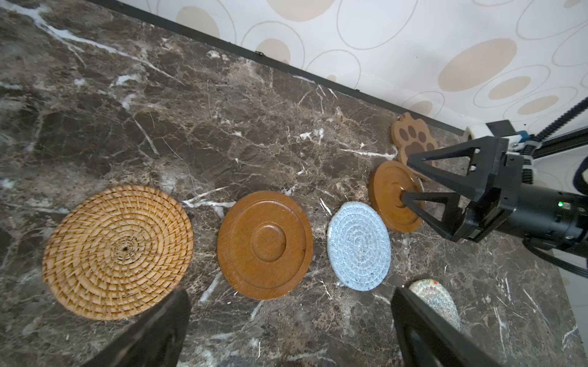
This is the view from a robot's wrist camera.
Prompt: Depth reading at the blue-grey knitted round seen at (358, 246)?
a: 2643mm b: 1247mm c: 278mm d: 588mm
Response: c: 278mm

Prompt: Please give distance of the rattan disc seen at (117, 252) from the blue-grey knitted round seen at (358, 246).
a: 881mm b: 262mm c: 588mm d: 393mm
Response: b: 262mm

Prompt: For my lab report, what is the width of the brown disc seen at (265, 245)?
a: 108mm b: 227mm
Response: a: 108mm

Prompt: How far away from the viewer does the brown disc seen at (265, 245) sit?
a: 112mm b: 231mm
Response: b: 231mm

